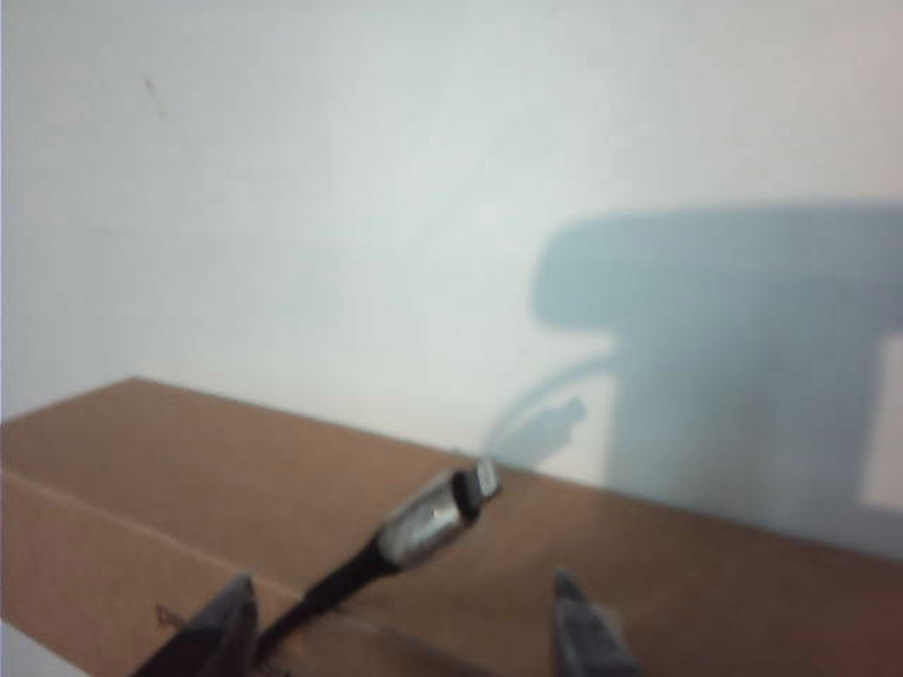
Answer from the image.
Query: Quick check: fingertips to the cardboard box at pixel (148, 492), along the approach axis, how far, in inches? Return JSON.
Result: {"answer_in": 2.5}
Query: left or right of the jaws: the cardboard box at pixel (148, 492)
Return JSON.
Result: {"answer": "left"}
